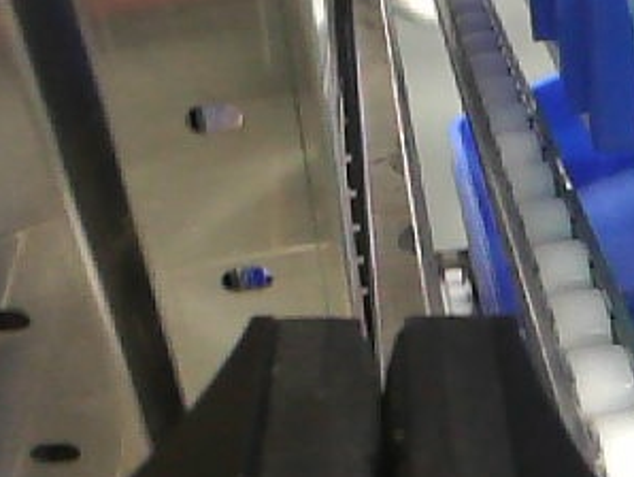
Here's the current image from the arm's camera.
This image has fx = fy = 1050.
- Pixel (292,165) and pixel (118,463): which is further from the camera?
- pixel (118,463)
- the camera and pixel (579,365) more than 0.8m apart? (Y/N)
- N
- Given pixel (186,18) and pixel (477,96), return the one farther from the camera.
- pixel (477,96)
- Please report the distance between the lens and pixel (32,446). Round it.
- 0.30m
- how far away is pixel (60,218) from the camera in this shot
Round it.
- 0.25m
